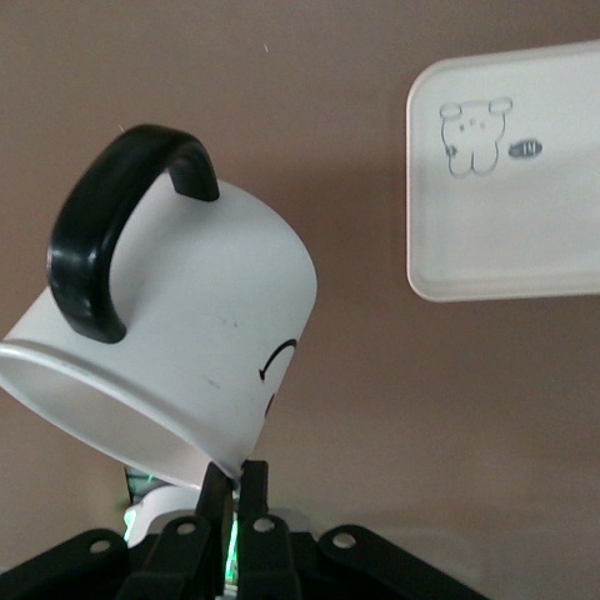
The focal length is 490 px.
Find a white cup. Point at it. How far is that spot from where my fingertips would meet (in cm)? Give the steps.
Where the fingertips would meet: pixel (238, 488), depth ~ 16.4 cm
White cup: pixel (153, 349), depth ~ 12.2 cm
Ahead = object depth - fingertip depth = 12.2 - 16.4 = -4.2 cm
Right of the fingertips ~ -1.9 cm
Down from the fingertips ~ -5.1 cm
Distance = sqrt(ahead**2 + right**2 + down**2) = sqrt((-4.2)**2 + (-1.9)**2 + (-5.1)**2) = 6.9 cm
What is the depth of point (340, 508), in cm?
65.2
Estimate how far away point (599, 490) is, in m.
0.582
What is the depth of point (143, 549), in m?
0.116
